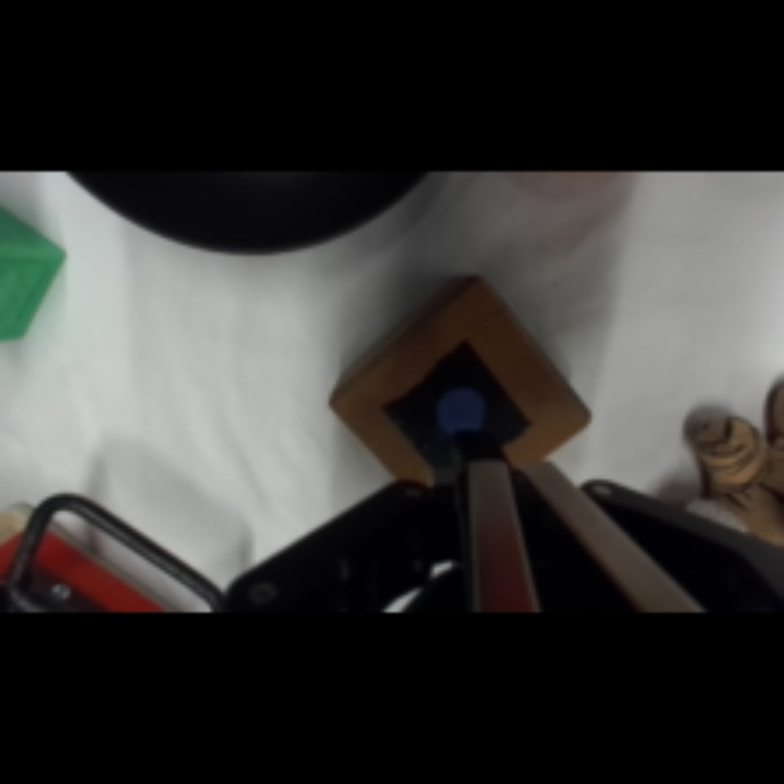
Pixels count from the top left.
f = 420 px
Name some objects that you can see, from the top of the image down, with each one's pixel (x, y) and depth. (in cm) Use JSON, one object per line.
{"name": "black bowl", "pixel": [229, 211], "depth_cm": 18.1}
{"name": "green block", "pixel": [29, 264], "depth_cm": 19.7}
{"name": "brown wooden block", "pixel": [470, 313], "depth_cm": 18.2}

